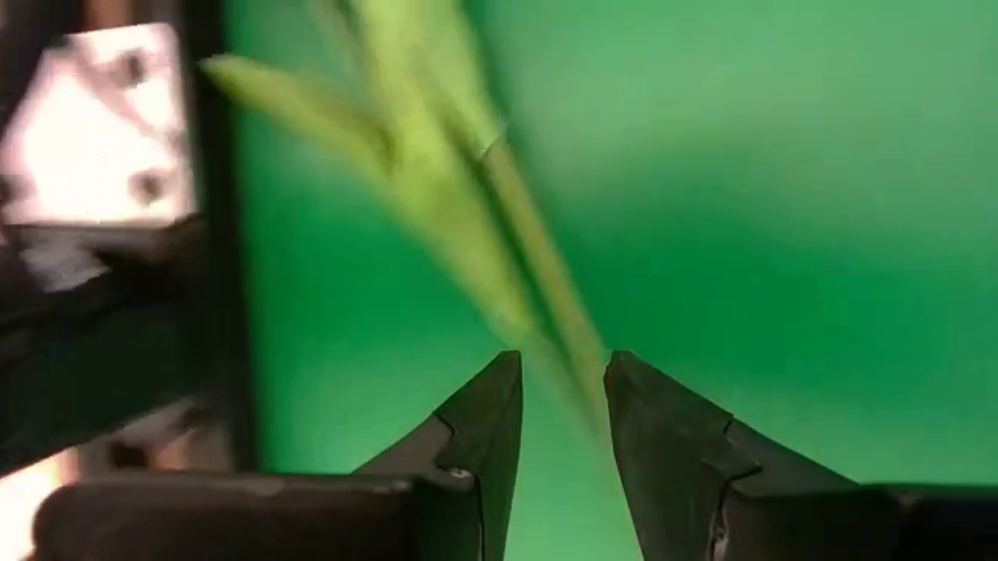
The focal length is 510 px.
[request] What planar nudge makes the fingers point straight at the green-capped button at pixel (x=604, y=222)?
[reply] I don't see any green-capped button in this image.
[request] Locate a green stem with one point.
[reply] (x=538, y=275)
